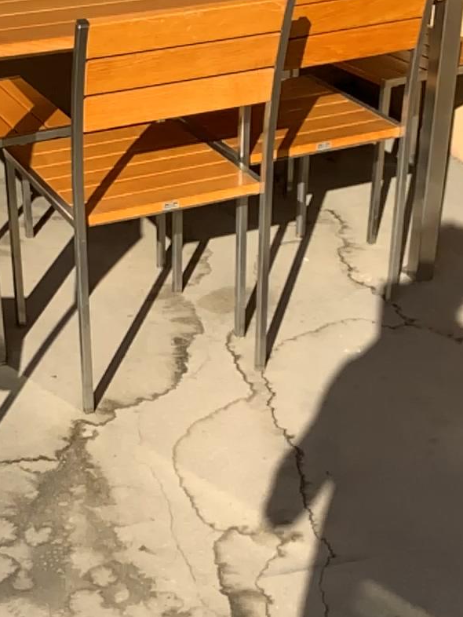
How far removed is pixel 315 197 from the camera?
12.8 ft

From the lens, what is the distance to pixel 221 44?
8.27ft

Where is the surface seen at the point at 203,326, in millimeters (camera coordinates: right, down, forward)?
(-69, 46, 3113)

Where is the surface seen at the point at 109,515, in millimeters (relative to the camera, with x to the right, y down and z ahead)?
(-235, 400, 2408)

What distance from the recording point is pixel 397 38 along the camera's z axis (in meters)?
2.86

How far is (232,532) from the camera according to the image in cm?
237

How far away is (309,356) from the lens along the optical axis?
9.85 ft

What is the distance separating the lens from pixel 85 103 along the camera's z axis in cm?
240

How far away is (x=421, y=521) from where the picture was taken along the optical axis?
241 centimetres

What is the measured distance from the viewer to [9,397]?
278cm

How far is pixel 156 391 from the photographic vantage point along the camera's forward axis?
283cm
